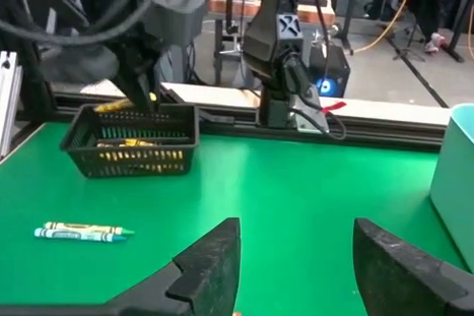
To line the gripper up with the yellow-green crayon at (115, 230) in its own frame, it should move 0.175 m to the left and 0.114 m down.
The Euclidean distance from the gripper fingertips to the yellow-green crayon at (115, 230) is 0.295 m.
